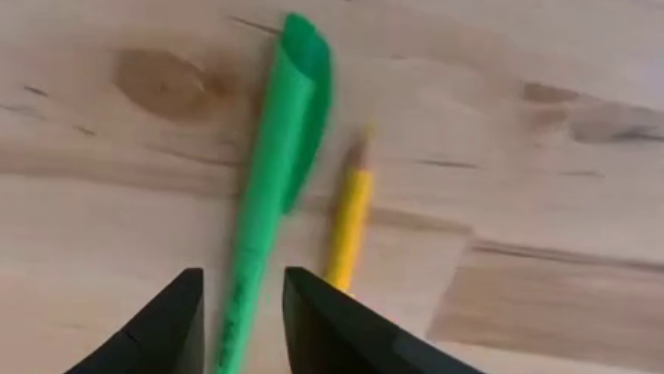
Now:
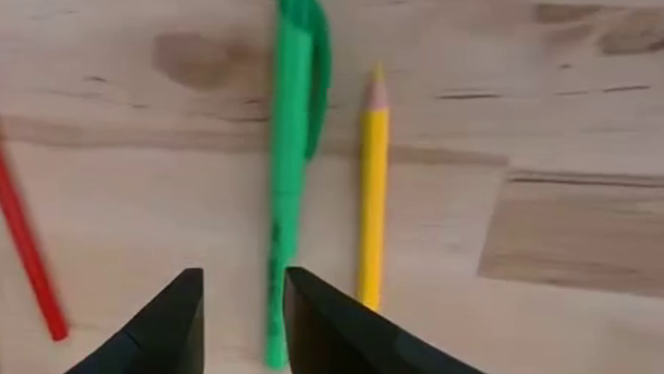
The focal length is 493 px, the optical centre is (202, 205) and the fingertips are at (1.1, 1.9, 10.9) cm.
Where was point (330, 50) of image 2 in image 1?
[331, 97]
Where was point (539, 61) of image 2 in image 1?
[515, 138]
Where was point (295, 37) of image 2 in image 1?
[294, 77]
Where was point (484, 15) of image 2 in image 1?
[477, 86]
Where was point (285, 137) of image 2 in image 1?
[265, 185]
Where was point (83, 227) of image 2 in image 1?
out of view
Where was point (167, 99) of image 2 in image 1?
[122, 126]
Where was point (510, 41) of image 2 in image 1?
[494, 115]
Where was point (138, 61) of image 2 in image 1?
[92, 76]
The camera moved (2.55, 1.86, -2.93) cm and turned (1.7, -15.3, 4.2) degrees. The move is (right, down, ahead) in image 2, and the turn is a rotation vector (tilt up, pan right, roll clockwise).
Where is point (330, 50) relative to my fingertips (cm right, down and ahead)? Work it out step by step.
In image 1: (331, 97)
Lens distortion: small
Without the rotation = (331, 97) rotated by (-1.7, 15.3, -4.2) degrees = (475, 86)
Disparity in x = 475 − 330 = 145 px
Pixels from centre = 475 − 202 = 273 px
Depth = (focal length × move right − pixels from centre × move ahead) ÷ disparity = (493 × 2.55 − 273 × (-2.93)) ÷ 145 = (1257.15 − (-799.89)) ÷ 145 = 2057.04 ÷ 145 = 14.2 cm
Right of the camera = (x − centre x) × depth ÷ focal length = (330 − 202) × 14.2 ÷ 493 = 3.7 cm
Down from the camera = (y − centre y) × depth ÷ focal length = (50 − 205) × 14.2 ÷ 493 = -4.5 cm
Offset = (right, down, depth) − fingertips = (3.7, -4.5, 14.2) − (1.1, 1.9, 10.9) = (2.6, -6.4, 3.3) cm
Between the fingers? no
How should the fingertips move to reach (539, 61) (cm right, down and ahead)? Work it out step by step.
In image 1: (515, 138)
Lens distortion: small
Without the rotation = (515, 138) rotated by (-1.7, 15.3, -4.2) degrees = (734, 104)
Disparity in x = 734 − 539 = 195 px
Pixels from centre = 734 − 202 = 532 px
Depth = (focal length × move right − pixels from centre × move ahead) ÷ disparity = (493 × 2.55 − 532 × (-2.93)) ÷ 195 = (1257.15 − (-1558.76)) ÷ 195 = 2815.91 ÷ 195 = 14.4 cm
Right of the camera = (x − centre x) × depth ÷ focal length = (539 − 202) × 14.4 ÷ 493 = 9.8 cm
Down from the camera = (y − centre y) × depth ÷ focal length = (61 − 205) × 14.4 ÷ 493 = -4.2 cm
Offset = (right, down, depth) − fingertips = (9.8, -4.2, 14.4) − (1.1, 1.9, 10.9) = (8.7, -6.1, 3.5) cm
Between the fingers? no
